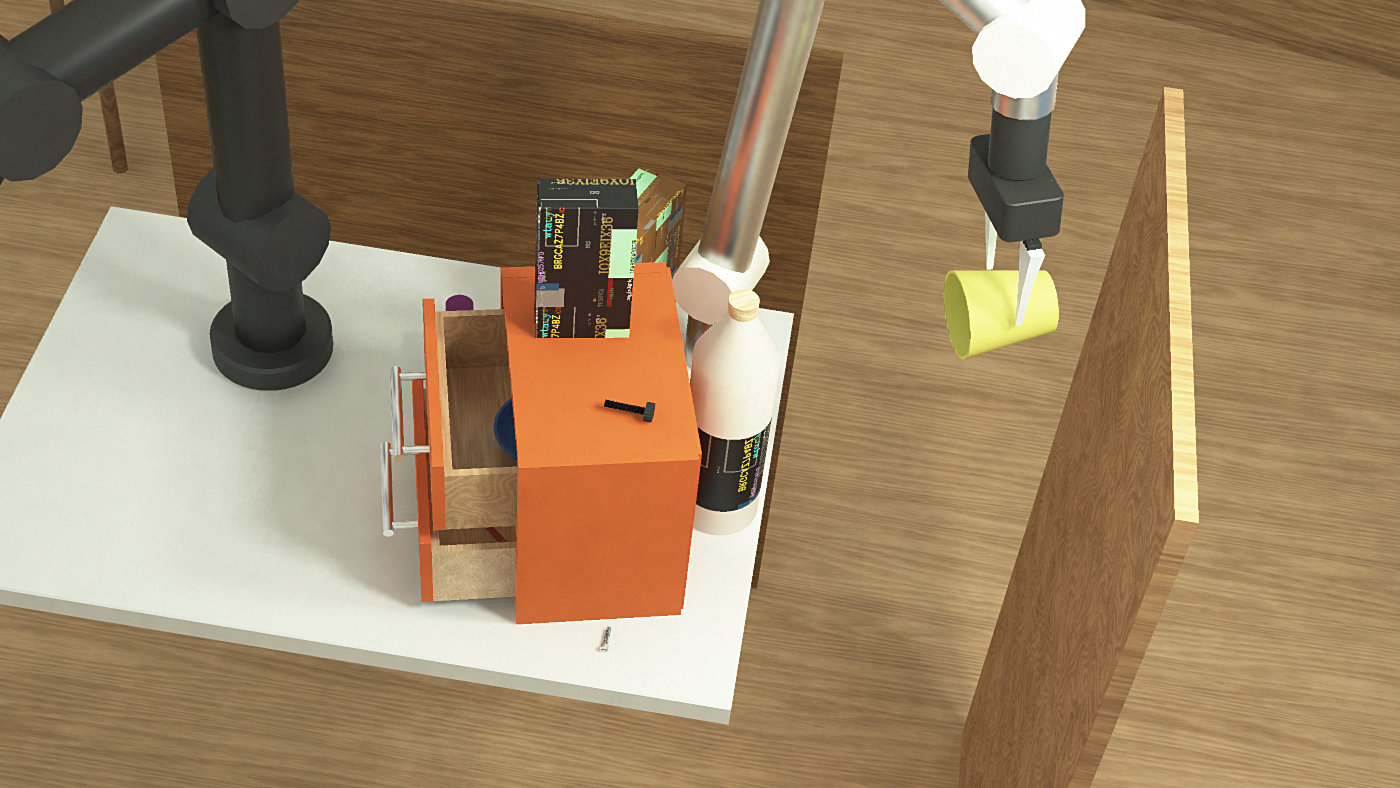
<question>would the bottle near (733, 414) be more than 11 cm across</question>
<answer>no</answer>
<question>What depth does the camera see the cup at? Round it.</question>
<answer>199 cm</answer>
<question>Give me the depth of the box near (585, 257). Round it.</question>
<answer>191 cm</answer>
<question>Is the box near (585, 257)'s width bigger than 17 cm?</question>
<answer>no</answer>
